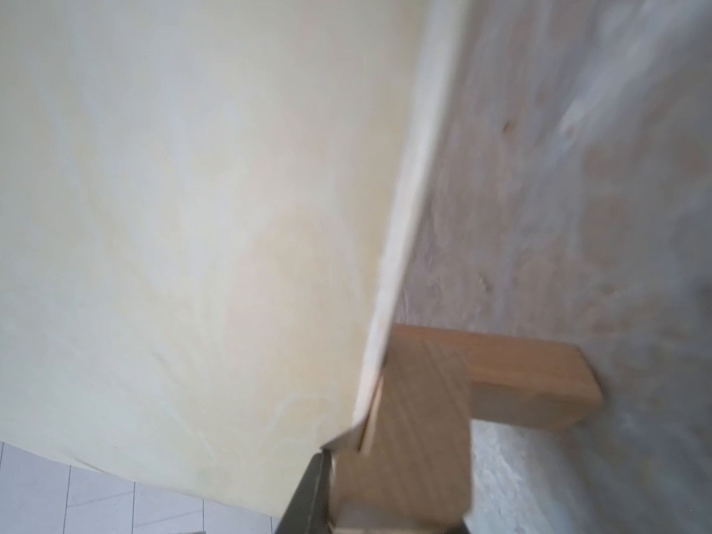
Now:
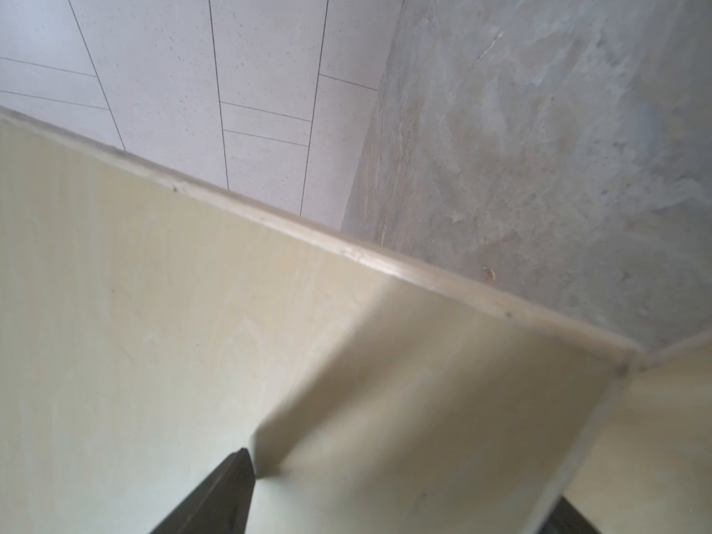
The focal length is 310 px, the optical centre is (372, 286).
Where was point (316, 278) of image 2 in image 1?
moved
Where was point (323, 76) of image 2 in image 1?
out of view
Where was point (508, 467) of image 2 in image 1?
moved
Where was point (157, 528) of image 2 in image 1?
moved
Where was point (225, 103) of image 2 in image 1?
out of view
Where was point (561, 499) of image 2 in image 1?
moved
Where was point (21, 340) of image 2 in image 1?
out of view
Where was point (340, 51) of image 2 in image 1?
out of view
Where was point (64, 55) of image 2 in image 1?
out of view
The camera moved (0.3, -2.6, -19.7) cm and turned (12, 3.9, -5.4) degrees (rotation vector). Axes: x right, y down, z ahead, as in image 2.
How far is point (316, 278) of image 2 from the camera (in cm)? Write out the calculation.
Same point in image 1: it moved, so can't triangulate
Estimated depth ≈ 7.2 cm
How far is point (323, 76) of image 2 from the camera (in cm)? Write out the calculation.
Same point in image 1: out of view, so can't triangulate
Estimated depth ≈ 39.7 cm
